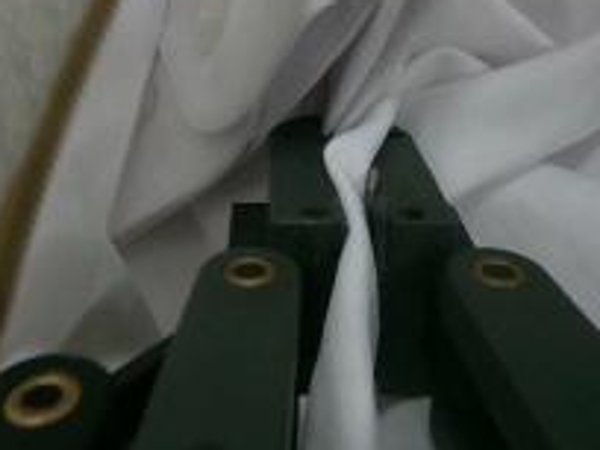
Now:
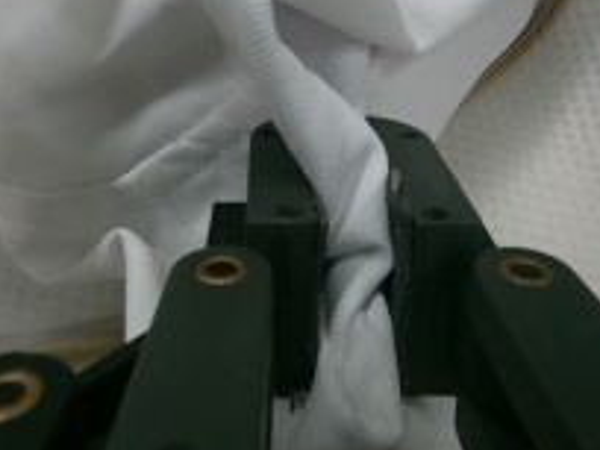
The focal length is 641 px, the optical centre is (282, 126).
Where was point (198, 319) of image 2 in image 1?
on the gripper
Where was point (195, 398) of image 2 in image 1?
on the gripper
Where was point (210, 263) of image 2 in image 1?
on the gripper
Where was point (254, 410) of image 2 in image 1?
on the gripper
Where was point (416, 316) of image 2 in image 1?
on the gripper
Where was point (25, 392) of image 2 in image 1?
on the gripper
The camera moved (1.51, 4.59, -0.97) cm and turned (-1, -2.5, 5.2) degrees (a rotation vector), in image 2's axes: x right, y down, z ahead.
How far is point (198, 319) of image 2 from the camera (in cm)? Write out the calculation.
Match in image 1: it moves with the camera, so can't triangulate
Estimated depth ≈ 6.2 cm
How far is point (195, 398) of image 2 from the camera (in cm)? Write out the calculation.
Match in image 1: it moves with the camera, so can't triangulate
Estimated depth ≈ 5.2 cm
